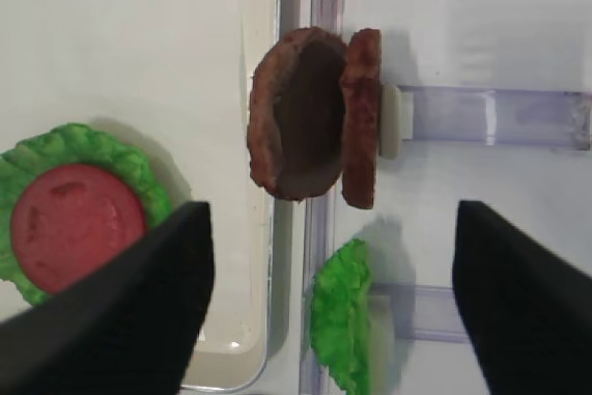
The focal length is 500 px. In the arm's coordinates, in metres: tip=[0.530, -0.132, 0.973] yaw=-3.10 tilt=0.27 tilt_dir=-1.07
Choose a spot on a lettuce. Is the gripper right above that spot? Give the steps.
Lettuce: at (73, 143)
Going straight down, the gripper lands at: (358, 157)
Error right in the image ≈ -0.176 m
Error up in the image ≈ -0.011 m, ignoring height (the point only appears above the landing spot because of the viewpoint)
Image right, in the arm's axes = (cos(yaw), sin(yaw)) = (cos(-3.10), sin(-3.10)) = (-0.999, -0.042)
Image up, in the arm's axes = (-sin(yaw), cos(yaw)) = (0.042, -0.999)
Move = error right × image right + error up × image up = -0.176 × (-0.999, -0.042) + (-0.011) × (0.042, -0.999) = (0.175, 0.018) m
Target = tip + move = (0.530, -0.132) + (0.175, 0.018) = (0.705, -0.114) m
Distance to move = √(0.175² + 0.018²) = 0.176 m
Lined up (within 0.02 m)? 0.176 ≥ 0.02, so no
